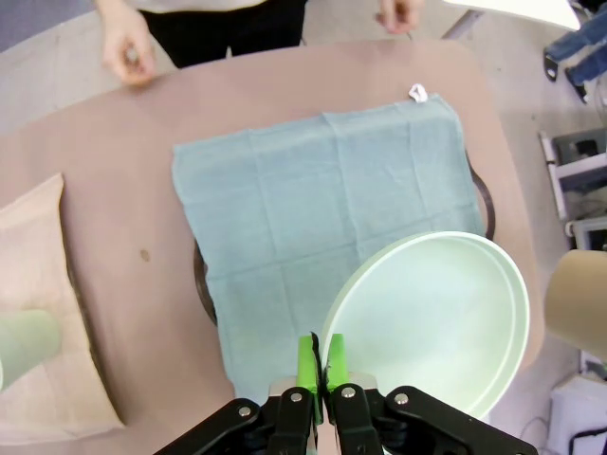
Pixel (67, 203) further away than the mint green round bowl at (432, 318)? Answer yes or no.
yes
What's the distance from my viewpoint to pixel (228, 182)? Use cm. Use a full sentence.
The z-distance from the camera to pixel (228, 182) is 41.7 centimetres.
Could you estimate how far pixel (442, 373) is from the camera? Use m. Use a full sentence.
Pixel (442, 373) lies at roughly 0.169 metres from the camera.
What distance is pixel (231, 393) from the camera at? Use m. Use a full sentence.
The z-distance from the camera to pixel (231, 393) is 0.412 metres.
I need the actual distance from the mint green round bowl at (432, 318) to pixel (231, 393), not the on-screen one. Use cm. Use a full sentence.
Pixel (231, 393) lies at a distance from the mint green round bowl at (432, 318) of about 33.3 centimetres.
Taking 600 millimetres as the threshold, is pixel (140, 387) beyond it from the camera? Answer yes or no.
no
